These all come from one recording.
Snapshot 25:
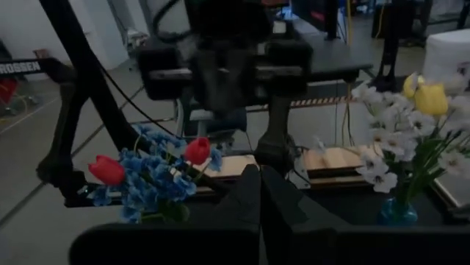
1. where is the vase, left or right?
right
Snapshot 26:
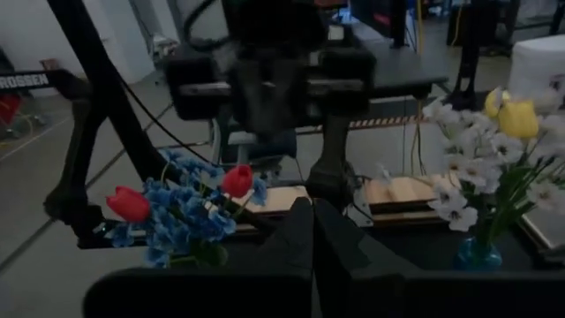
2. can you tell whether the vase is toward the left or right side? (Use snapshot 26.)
right
